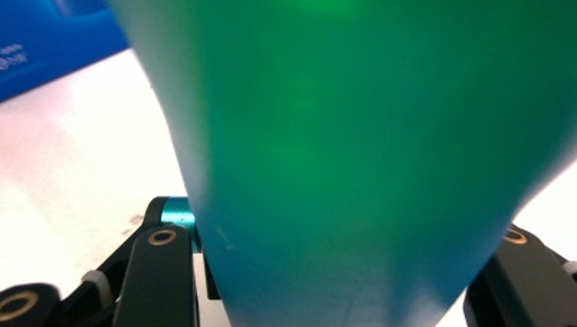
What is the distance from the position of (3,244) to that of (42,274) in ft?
0.119

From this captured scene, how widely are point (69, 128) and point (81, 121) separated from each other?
0.010 meters

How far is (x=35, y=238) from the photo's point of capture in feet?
0.603

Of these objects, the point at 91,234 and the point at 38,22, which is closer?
the point at 91,234

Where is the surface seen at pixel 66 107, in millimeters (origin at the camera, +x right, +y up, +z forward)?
(-192, 49, 265)

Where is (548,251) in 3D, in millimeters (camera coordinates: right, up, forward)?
(59, -20, 72)

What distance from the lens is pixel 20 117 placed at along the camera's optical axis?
0.254 m

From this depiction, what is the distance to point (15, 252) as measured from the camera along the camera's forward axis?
0.178m

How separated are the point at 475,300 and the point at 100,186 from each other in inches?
8.71

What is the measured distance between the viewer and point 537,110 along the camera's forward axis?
1.54 inches

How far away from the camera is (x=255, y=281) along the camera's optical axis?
0.067 meters

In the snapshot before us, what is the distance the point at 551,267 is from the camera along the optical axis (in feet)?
0.220

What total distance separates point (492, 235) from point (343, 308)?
0.108ft

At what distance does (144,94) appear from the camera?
27.9cm

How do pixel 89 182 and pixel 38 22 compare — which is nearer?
pixel 89 182

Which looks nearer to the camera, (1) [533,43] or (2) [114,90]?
(1) [533,43]

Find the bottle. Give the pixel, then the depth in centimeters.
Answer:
(353,133), 4.1 centimeters

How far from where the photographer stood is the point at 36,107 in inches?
10.38
